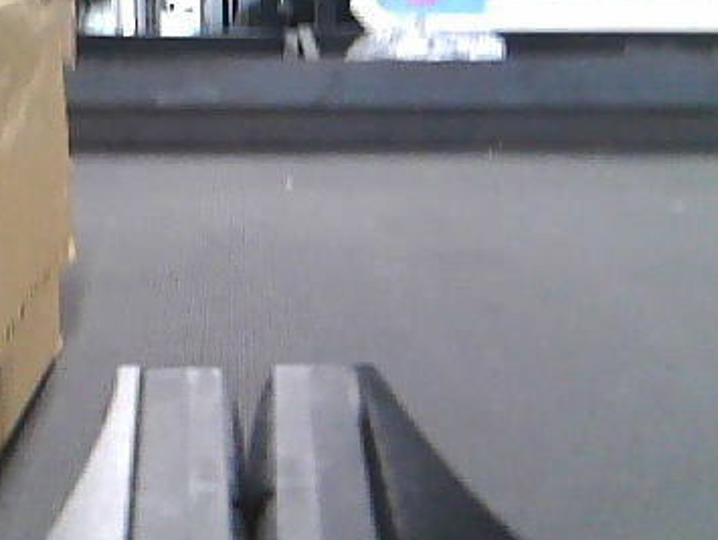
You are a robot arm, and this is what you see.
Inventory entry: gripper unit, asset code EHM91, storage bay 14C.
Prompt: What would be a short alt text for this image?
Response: Gripper jaws over an empty grey surface

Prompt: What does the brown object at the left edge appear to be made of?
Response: Cardboard

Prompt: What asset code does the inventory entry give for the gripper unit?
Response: EHM91

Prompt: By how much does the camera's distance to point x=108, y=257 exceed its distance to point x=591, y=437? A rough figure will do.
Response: 7 inches

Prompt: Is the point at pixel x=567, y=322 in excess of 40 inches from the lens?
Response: no

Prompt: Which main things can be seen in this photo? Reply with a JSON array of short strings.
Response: ["gripper jaws", "brown cardboard box", "grey flat surface", "dark raised edge", "clear shiny plastic-looking item"]

